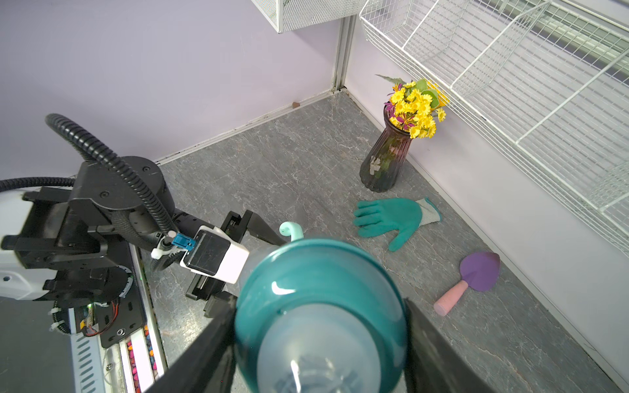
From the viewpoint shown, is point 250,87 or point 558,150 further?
point 250,87

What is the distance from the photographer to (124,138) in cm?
54.4

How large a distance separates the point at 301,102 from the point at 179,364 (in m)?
0.78

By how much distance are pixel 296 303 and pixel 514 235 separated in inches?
24.09

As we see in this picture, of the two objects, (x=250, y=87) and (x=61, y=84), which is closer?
(x=61, y=84)

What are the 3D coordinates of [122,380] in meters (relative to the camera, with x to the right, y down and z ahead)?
(-0.339, 0.309, 0.385)

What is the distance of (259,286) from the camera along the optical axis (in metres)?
0.08

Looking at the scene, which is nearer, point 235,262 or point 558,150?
point 235,262

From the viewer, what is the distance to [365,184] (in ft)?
1.94

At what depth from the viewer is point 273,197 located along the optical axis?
568 millimetres

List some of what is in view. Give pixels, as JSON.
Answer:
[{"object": "teal collar", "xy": [307, 269]}]

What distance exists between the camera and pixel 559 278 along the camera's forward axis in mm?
447

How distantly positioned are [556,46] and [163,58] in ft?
2.32

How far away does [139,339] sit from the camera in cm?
41.2

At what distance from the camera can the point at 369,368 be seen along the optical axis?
2.77 inches

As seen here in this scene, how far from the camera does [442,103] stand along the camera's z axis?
0.39 metres

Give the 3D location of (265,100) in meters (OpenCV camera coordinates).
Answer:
(-0.157, -0.264, 0.691)

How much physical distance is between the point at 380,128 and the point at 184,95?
0.56 meters
